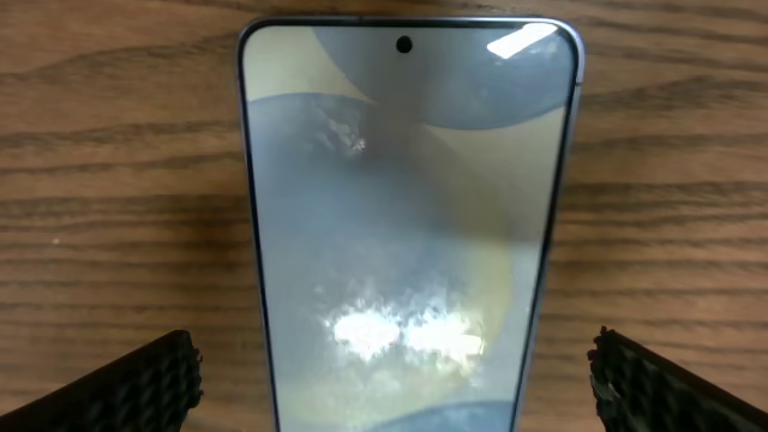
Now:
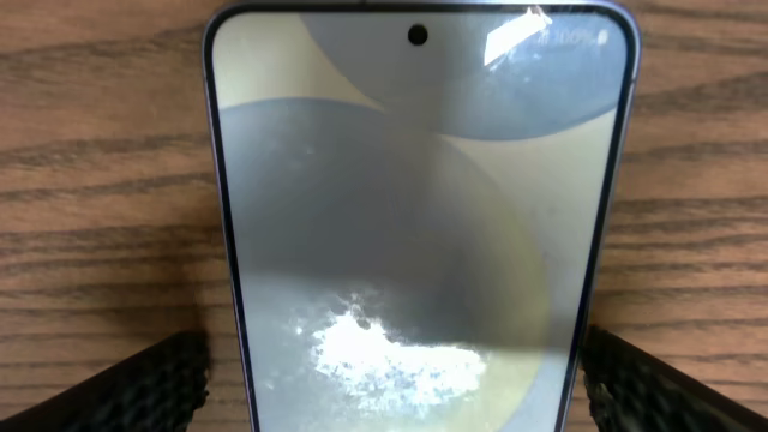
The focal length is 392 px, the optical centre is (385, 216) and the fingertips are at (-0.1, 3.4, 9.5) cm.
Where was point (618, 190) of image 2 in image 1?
[574, 174]
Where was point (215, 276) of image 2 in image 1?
[241, 238]
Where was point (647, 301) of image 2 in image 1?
[601, 271]
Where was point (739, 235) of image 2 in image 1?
[680, 216]
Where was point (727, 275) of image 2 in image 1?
[671, 250]
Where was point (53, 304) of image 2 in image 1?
[110, 256]
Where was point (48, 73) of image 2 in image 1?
[115, 70]
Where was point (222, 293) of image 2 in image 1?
[247, 252]
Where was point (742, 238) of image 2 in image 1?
[682, 218]
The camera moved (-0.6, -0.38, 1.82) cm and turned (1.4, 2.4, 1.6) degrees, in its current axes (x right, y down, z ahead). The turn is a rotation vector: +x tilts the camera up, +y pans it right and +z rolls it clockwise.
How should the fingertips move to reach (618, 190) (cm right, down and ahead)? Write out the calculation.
In image 1: (574, 174)
Lens distortion: small
Corrected for the turn = (574, 174) rotated by (-1.4, -2.4, -1.6) degrees = (553, 179)
Shift in x = 553 - 618 = -65 px
Pixels from centre = 553 - 385 = 168 px
Depth = (focal length · move right - pixels from centre · move ahead) / shift = (392 · (-0.6) - 168 · 1.82) / (-65) = (-235.2 - 305.76) / (-65) = -540.96 / (-65) = 8.3 cm
Right of the camera = (x - centre x) · depth / focal length = (618 - 385) · 8.3 / 392 = 4.9 cm
Down from the camera = (y - centre y) · depth / focal length = (190 - 216) · 8.3 / 392 = -0.6 cm
From the fingertips = (right, down, depth) - fingertips = (4.9, -0.6, 8.3) - (-0.1, 3.4, 9.5) = (5.0, -4.0, -1.2) cm
Between the fingers? no
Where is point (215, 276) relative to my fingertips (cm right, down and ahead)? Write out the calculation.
In image 1: (241, 238)
Lens distortion: small
Corrected for the turn = (241, 238) rotated by (-1.4, -2.4, -1.6) degrees = (223, 252)
Shift in y = 252 - 276 = -24 px
Pixels from centre = 252 - 216 = 36 px
Depth = (focal length · move down - pixels from centre · move ahead) / shift = (392 · (-0.38) - 36 · 1.82) / (-24) = (-148.96 - 65.52) / (-24) = -214.48 / (-24) = 8.9 cm
Right of the camera = (x - centre x) · depth / focal length = (215 - 385) · 8.9 / 392 = -3.9 cm
Down from the camera = (y - centre y) · depth / focal length = (276 - 216) · 8.9 / 392 = 1.4 cm
From the fingertips = (right, down, depth) - fingertips = (-3.9, 1.4, 8.9) - (-0.1, 3.4, 9.5) = (-3.8, -2.0, -0.6) cm
Between the fingers? no
